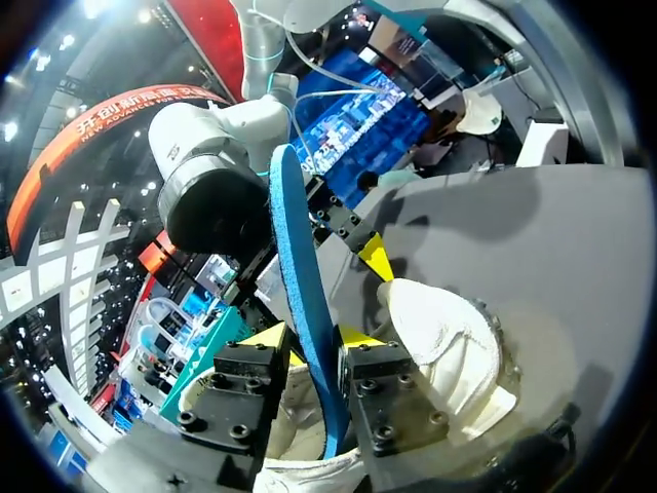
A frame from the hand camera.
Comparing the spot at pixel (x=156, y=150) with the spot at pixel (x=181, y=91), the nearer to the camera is the spot at pixel (x=156, y=150).
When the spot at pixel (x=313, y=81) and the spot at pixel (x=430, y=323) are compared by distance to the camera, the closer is the spot at pixel (x=430, y=323).
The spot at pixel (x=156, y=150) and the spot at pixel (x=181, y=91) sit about 535.3 centimeters from each other.
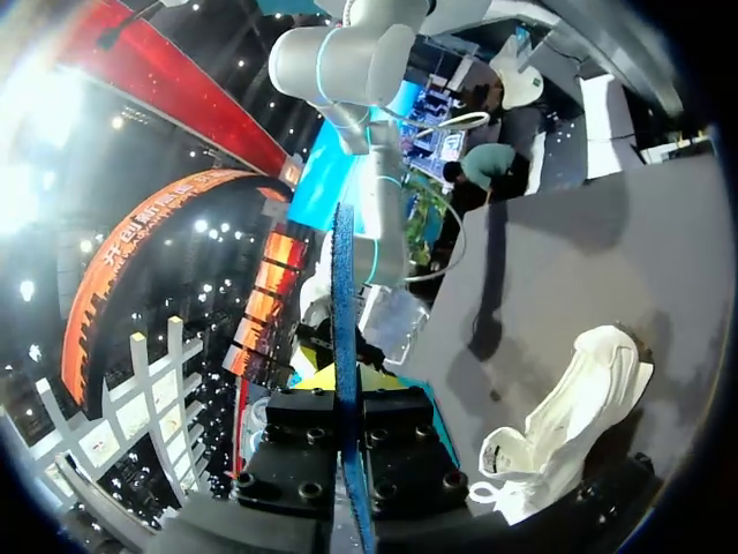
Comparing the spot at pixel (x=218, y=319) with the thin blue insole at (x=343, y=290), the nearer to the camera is the thin blue insole at (x=343, y=290).
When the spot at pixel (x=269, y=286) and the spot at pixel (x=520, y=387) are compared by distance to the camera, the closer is the spot at pixel (x=520, y=387).
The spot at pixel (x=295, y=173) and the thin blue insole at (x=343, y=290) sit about 764.3 centimeters from each other.
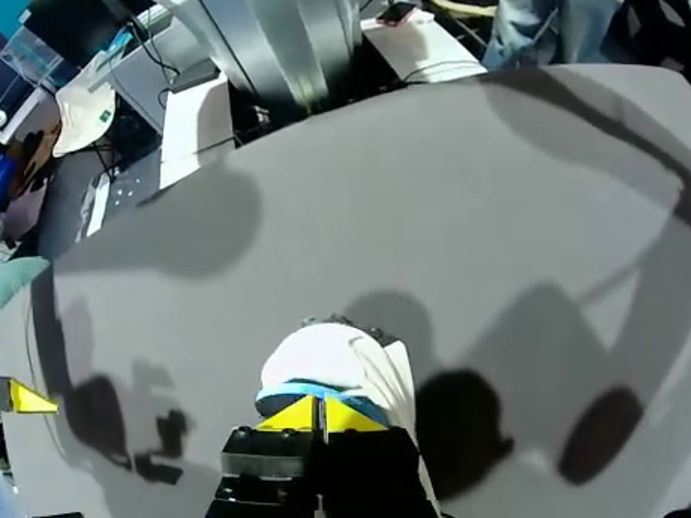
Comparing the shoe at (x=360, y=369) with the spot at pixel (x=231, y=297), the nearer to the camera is the shoe at (x=360, y=369).
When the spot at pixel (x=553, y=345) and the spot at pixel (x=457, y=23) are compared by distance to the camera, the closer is the spot at pixel (x=553, y=345).
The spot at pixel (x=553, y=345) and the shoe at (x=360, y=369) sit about 18.7 centimeters from each other.
